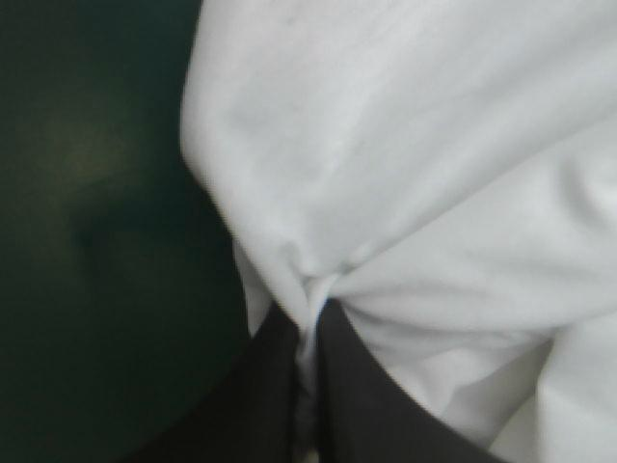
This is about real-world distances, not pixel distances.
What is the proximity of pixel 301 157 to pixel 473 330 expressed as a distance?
2.26 inches

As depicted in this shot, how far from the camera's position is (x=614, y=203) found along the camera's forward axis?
4.25 inches

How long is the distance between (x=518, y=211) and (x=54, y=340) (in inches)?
4.75

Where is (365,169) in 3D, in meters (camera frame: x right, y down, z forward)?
(0.014, -0.009, 0.112)

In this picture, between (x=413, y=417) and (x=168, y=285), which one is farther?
(x=168, y=285)

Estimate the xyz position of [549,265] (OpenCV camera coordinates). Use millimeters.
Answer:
(57, 14, 113)

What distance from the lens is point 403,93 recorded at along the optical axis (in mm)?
110

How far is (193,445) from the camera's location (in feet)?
0.20

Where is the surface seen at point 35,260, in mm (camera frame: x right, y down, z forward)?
(-66, 13, 118)

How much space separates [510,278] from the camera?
114 mm

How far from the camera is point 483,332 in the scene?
117 mm

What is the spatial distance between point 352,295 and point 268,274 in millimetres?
21

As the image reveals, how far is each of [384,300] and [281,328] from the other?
2.9 centimetres

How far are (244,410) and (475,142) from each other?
0.255 ft

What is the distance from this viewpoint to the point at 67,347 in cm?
12.7

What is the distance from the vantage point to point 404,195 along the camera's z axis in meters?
0.11

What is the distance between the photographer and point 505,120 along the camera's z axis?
0.11 m

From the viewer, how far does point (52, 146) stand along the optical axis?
4.30 inches

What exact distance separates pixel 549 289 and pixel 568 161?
3.0 cm

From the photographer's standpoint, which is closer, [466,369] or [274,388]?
[274,388]

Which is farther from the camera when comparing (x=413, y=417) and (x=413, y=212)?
(x=413, y=212)
